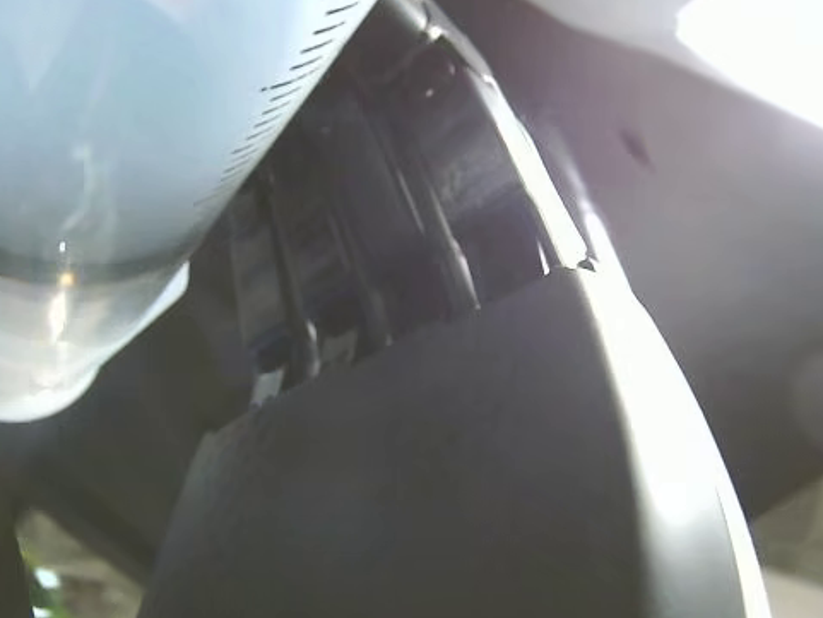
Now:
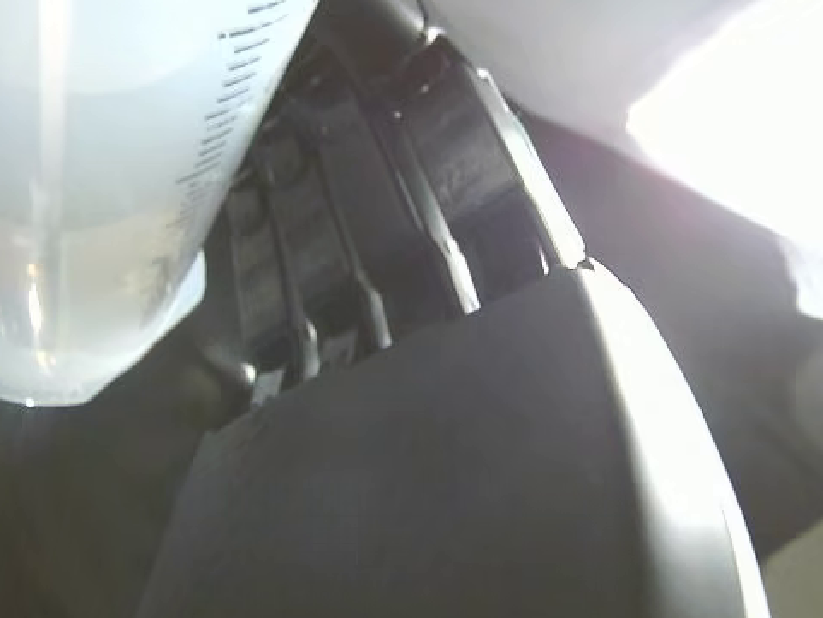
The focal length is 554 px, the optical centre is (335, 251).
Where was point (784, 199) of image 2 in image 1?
out of view
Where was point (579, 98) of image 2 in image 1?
[624, 6]
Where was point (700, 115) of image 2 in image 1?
[764, 15]
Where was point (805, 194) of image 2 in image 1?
out of view
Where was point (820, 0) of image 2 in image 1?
out of view
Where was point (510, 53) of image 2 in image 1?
out of view
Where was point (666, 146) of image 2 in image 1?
[725, 52]
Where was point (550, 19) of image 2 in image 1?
out of view
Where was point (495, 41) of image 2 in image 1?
out of view
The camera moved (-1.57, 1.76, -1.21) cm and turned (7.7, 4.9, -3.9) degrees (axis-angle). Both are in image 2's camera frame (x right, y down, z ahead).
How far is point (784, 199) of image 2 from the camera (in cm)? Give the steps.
Same point in image 1: out of view, so can't triangulate
Depth ≈ 53.3 cm
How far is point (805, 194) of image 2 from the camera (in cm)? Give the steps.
Same point in image 1: out of view, so can't triangulate
Depth ≈ 51.9 cm
